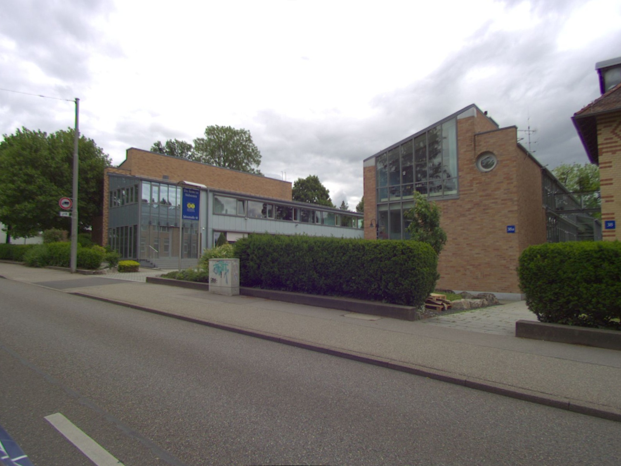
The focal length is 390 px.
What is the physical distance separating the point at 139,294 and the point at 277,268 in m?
4.24

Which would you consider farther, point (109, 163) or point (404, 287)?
point (109, 163)

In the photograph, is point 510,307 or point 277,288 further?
point 510,307

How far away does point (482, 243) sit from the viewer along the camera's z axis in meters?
17.4

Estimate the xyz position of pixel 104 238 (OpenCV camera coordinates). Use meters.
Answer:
(-16.41, 0.40, 30.26)

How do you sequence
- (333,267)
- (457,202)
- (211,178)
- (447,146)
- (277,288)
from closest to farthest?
(333,267) → (277,288) → (457,202) → (447,146) → (211,178)

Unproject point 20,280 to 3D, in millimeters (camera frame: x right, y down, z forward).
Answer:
(-12330, 1960, 16007)

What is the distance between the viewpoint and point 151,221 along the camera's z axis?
28.0m

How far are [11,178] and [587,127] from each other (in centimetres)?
3802

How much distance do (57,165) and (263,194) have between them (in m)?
20.3

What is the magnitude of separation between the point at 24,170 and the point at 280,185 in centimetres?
2522

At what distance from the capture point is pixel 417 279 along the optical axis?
27.9ft

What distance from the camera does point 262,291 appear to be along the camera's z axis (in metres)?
10.9

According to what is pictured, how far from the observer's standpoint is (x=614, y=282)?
6.38 meters

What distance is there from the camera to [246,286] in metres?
11.5

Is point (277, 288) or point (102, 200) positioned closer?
point (277, 288)

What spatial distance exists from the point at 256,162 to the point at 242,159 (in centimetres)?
443

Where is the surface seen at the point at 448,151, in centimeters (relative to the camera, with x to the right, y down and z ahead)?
(791, -454, 2252)

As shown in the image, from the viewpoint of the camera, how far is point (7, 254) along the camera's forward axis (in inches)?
1161

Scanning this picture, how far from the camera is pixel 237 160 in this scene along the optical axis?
200 ft

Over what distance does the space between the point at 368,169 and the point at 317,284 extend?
12.2m

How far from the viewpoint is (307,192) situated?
62340mm

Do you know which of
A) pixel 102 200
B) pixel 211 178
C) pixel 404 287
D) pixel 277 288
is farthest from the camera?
pixel 211 178
